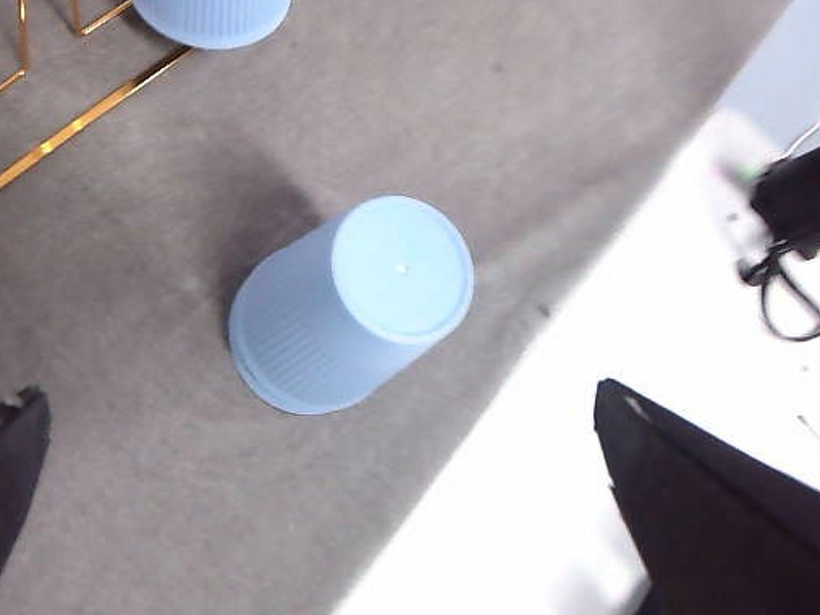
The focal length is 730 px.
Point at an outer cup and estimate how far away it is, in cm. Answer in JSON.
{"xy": [342, 308], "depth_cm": 26.1}
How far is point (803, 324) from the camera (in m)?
0.489
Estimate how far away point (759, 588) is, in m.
0.082
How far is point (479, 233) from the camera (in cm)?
43.6
